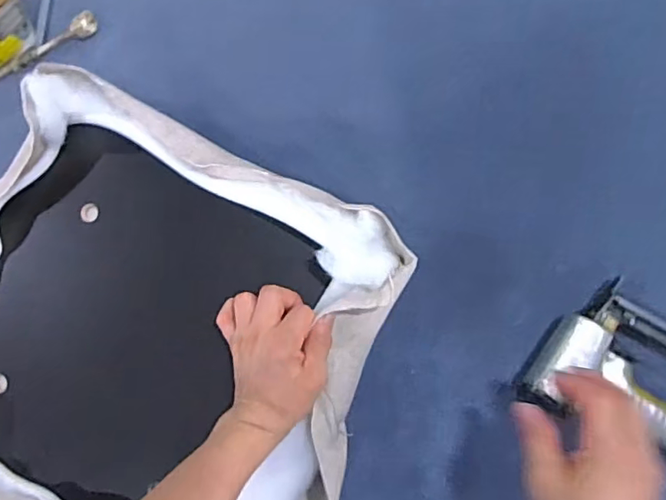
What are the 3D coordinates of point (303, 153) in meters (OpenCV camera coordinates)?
(-0.037, -0.109, 0.648)

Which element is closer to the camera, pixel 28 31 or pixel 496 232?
pixel 496 232

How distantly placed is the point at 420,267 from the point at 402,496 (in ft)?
0.79

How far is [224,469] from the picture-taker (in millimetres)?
458

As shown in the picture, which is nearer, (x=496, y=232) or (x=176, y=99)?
(x=496, y=232)

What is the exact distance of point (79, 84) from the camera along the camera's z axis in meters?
0.57

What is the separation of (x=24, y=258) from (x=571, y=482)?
1.876 feet

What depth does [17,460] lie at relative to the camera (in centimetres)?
56.1

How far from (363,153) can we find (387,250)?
0.488 feet

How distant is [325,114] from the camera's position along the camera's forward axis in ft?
2.19

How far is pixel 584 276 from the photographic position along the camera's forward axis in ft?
1.97

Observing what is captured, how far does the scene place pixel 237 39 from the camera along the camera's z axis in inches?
27.24

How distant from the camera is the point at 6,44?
0.66 meters

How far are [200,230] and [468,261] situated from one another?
28.8 cm

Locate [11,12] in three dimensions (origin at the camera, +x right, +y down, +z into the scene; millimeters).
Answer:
(-410, -302, 669)

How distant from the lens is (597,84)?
60.0 centimetres

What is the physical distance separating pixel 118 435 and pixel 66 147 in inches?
12.70

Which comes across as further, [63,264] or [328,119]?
[328,119]

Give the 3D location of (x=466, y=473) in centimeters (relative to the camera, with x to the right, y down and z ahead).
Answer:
(13.2, 22.9, 59.0)

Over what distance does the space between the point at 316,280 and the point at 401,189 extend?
0.477 feet

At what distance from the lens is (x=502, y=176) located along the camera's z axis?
0.61 metres
